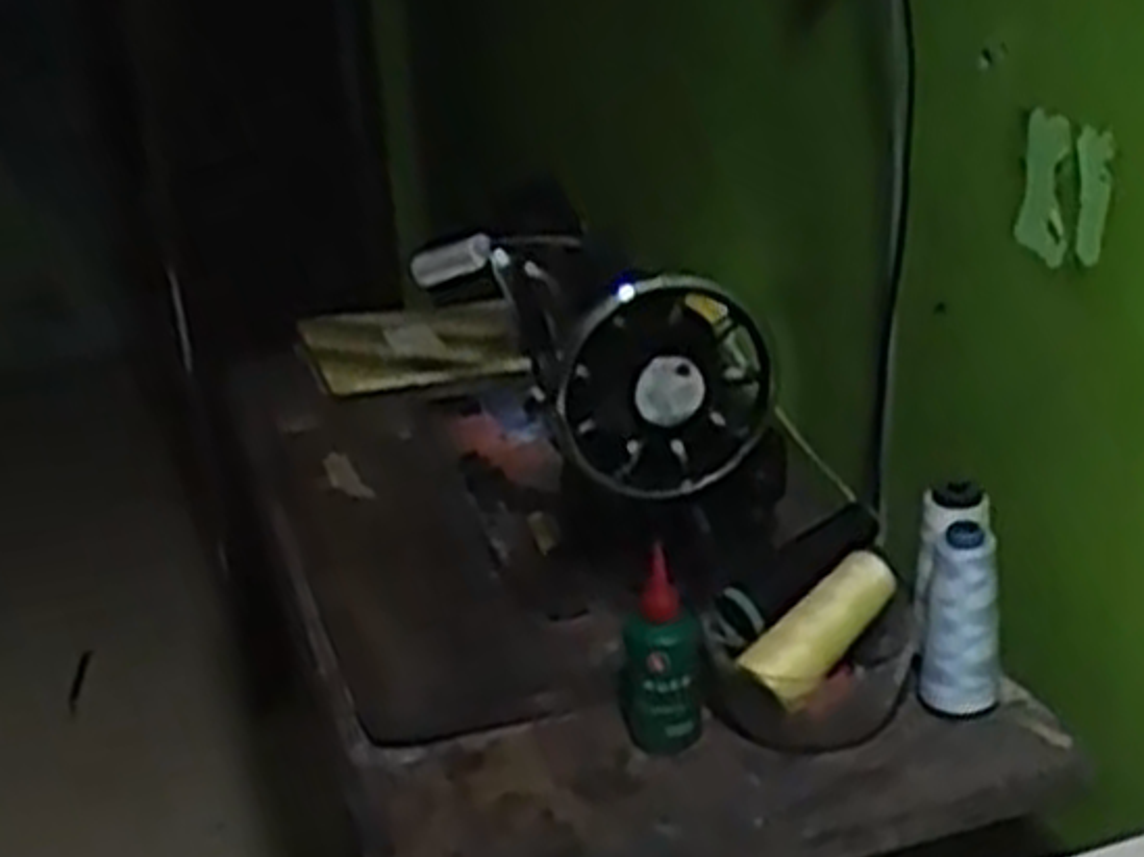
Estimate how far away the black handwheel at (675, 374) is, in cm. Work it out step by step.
Endpoints: (661, 274), (661, 501)
Actual size ≈ 13.4 cm
Size in pixels = 501 − 274 = 227 px
Focal length ≈ 1650 px
Distance from the camera = focal length × actual size / size in pixels = 1650 × 13.4 / 227 = 97.4 cm
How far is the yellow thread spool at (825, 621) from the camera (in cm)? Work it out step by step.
Endpoints: (762, 686), (891, 568)
Actual size ≈ 10.0 cm
Size in pixels = √((891 − 762)² + (686 − 568)²) = 175 px
Distance from the camera = focal length × actual size / size in pixels = 1650 × 10.0 / 175 = 94.3 cm
